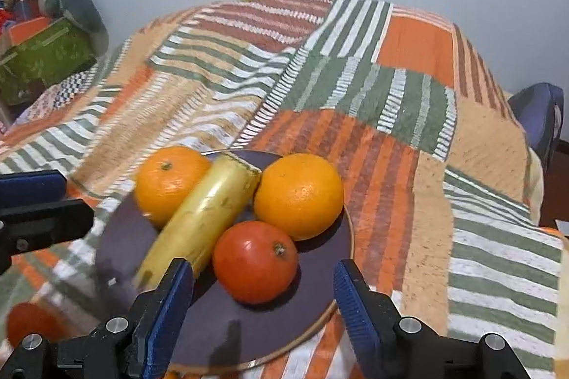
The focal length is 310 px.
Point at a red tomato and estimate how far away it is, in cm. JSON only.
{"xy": [255, 263], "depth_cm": 16.0}
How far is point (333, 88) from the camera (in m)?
0.324
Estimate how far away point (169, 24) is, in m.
0.416
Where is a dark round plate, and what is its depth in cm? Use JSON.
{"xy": [319, 295], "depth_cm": 17.2}
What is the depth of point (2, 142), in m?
0.333
